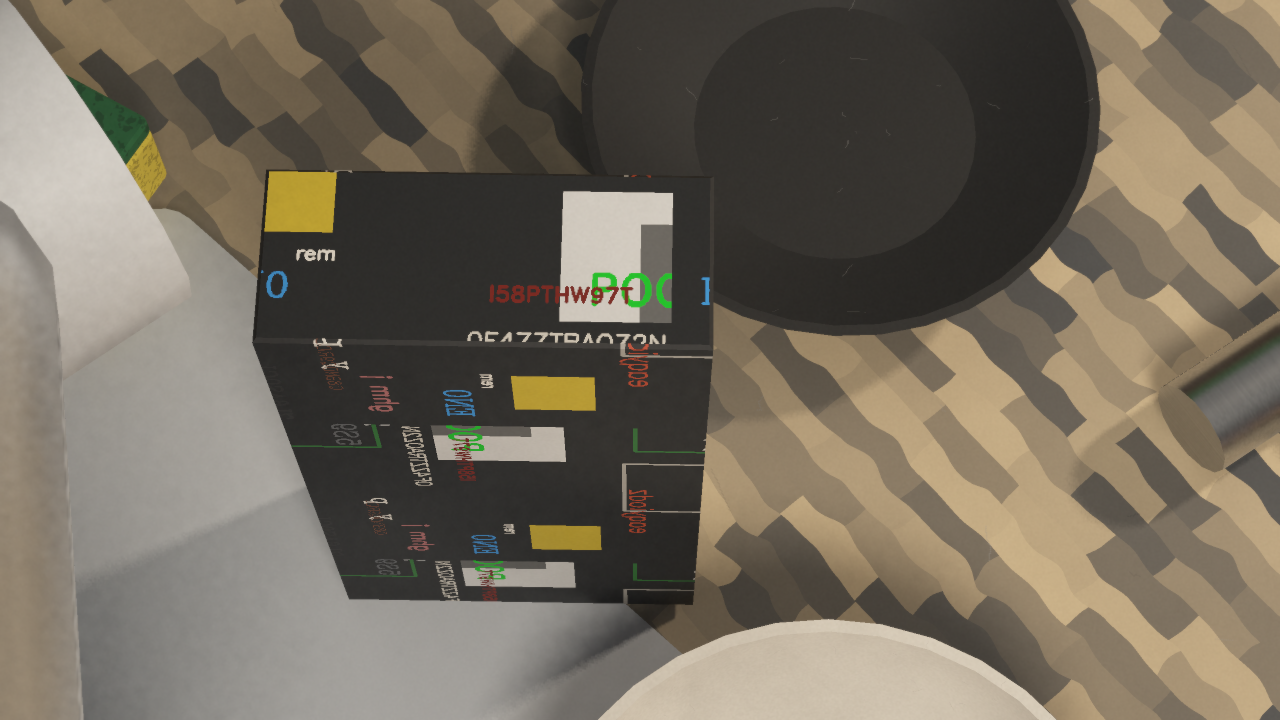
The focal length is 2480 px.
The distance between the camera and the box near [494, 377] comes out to 49.5 centimetres.
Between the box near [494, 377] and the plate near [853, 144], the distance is 22.5 centimetres.
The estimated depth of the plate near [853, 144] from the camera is 69.2 centimetres.
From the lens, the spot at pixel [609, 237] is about 48.8 centimetres away.
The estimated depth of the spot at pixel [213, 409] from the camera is 66.3 centimetres.
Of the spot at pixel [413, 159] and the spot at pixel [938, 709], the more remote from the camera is the spot at pixel [413, 159].
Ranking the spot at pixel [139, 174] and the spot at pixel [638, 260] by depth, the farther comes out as the spot at pixel [139, 174].
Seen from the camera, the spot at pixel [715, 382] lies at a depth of 67.0 centimetres.
